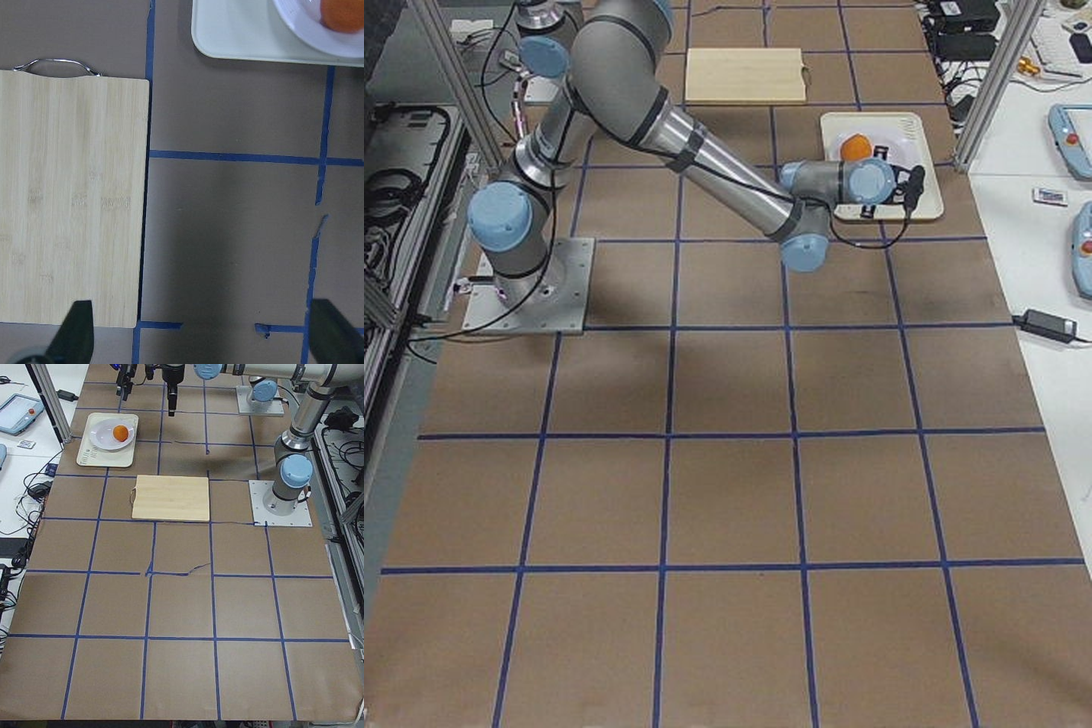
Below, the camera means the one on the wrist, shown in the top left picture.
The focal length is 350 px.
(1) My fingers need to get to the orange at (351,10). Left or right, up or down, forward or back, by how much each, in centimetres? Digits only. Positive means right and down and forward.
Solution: [19.7, -22.7, 28.2]
